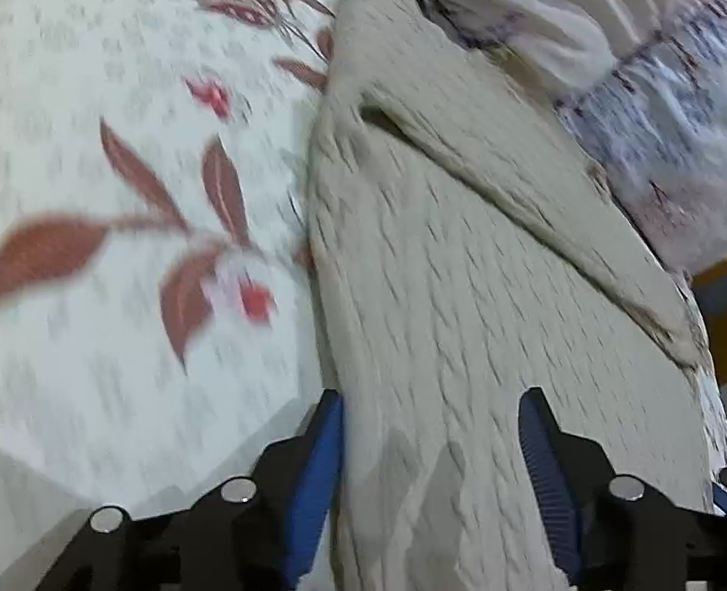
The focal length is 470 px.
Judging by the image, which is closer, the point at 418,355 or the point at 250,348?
the point at 250,348

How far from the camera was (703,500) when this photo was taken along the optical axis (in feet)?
1.053

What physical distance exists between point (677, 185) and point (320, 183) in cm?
54.2

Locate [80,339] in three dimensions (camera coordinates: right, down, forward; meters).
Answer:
(-0.064, 0.010, 0.090)

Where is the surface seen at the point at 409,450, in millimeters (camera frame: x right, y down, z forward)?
(12, 44, 127)

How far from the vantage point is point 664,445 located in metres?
0.287

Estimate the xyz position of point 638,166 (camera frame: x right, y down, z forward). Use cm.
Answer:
(32.8, -15.9, 47.6)

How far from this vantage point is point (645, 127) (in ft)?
1.437

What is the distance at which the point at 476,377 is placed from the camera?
0.528 ft

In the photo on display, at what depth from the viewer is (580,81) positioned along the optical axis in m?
0.376

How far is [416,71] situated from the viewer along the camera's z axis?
0.247m

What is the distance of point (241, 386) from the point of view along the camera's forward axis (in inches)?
4.44

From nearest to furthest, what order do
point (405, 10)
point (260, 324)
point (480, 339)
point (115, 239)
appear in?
point (115, 239)
point (260, 324)
point (480, 339)
point (405, 10)

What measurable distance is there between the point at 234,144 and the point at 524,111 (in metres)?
0.325

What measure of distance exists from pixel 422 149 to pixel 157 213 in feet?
0.442

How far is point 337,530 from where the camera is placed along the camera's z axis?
0.360 feet

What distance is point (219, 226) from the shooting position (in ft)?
0.422

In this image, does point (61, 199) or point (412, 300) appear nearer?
point (61, 199)

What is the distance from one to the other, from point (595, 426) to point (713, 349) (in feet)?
6.257

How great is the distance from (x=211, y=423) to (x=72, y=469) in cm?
3.6

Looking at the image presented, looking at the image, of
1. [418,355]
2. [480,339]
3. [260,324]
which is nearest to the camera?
[260,324]

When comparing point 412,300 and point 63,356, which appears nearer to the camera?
point 63,356

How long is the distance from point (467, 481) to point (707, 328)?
2.063 m
